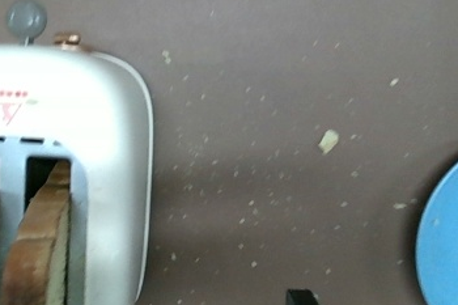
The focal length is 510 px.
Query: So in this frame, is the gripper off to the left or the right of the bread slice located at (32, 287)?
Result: right
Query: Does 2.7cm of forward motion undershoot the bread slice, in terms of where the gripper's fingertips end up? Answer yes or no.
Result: Yes
